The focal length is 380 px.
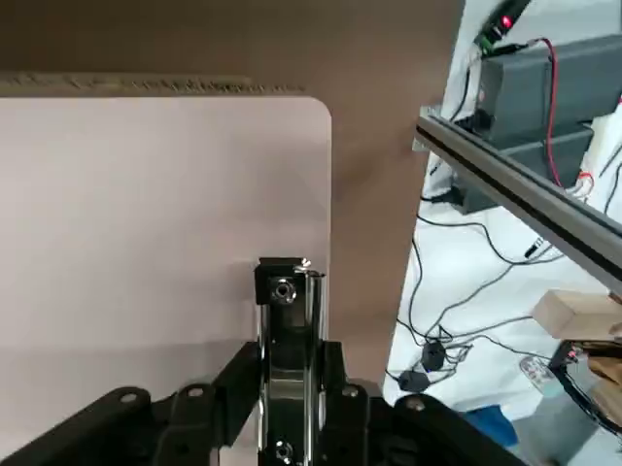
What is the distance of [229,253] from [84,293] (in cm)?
6.7

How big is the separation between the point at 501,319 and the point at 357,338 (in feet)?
1.563

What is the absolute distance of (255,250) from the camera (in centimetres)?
15.9

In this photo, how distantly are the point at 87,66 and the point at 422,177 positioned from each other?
0.537 m

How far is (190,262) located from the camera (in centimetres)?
16.0

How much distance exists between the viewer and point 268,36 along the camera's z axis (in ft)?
1.610

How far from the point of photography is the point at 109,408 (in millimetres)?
99

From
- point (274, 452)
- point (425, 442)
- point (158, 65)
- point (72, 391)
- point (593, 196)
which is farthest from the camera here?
point (593, 196)

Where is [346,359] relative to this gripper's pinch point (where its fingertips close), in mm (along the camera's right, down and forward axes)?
(93, 254, 790)

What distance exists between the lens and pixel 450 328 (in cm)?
103.9

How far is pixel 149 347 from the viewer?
0.545 feet

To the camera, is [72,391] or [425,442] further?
[72,391]

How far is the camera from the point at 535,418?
5.282 ft

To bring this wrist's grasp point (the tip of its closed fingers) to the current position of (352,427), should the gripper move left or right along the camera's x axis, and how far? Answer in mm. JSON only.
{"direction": "right", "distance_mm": 17}

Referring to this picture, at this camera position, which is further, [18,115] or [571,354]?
[571,354]

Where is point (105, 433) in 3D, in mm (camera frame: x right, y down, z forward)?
(-50, 47, 91)

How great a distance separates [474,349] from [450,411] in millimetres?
1181

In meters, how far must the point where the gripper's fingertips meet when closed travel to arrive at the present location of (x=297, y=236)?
0.052

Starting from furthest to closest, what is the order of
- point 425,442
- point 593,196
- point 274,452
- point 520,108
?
1. point 593,196
2. point 520,108
3. point 274,452
4. point 425,442

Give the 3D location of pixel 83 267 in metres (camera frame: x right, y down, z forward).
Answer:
(-0.100, 0.013, 0.162)

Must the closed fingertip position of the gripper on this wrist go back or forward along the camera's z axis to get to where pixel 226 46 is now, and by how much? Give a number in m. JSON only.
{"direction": "forward", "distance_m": 0.328}

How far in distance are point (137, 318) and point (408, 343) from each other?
3.119 ft

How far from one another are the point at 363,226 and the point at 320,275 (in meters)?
0.577

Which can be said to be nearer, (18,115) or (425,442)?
(425,442)

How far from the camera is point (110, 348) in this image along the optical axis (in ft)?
0.544

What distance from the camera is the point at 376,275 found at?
802 mm

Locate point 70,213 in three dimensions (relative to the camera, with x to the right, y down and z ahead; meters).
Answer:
(-0.103, -0.011, 0.158)
